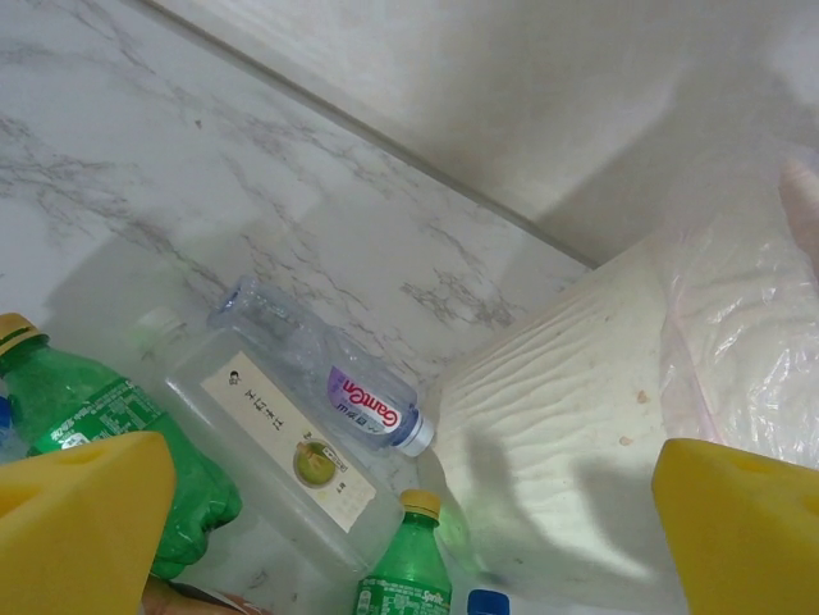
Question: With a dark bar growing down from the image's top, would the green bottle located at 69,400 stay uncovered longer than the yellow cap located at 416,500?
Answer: no

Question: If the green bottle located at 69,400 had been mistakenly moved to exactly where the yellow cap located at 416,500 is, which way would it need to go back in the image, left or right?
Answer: left

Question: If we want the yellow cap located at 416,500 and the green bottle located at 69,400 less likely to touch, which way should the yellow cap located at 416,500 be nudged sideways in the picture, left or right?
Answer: right

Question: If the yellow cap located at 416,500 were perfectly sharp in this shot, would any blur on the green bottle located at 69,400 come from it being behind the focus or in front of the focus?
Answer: in front of the focus

